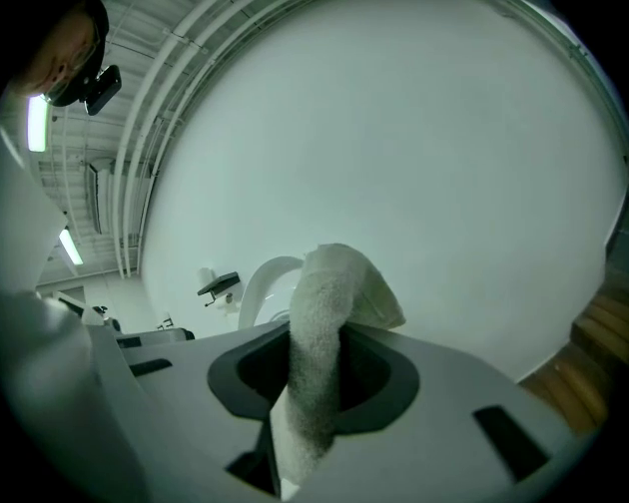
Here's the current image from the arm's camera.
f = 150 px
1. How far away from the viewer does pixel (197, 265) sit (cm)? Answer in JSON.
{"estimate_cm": 78.8}
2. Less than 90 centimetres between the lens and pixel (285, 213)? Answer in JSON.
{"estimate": true}
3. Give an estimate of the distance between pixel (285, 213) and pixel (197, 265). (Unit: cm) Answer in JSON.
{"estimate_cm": 72.2}
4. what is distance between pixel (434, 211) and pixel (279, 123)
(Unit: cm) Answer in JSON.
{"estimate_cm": 60.4}
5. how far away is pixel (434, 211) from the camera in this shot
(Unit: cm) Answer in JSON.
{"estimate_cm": 31.8}
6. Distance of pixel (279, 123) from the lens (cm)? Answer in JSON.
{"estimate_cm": 45.9}
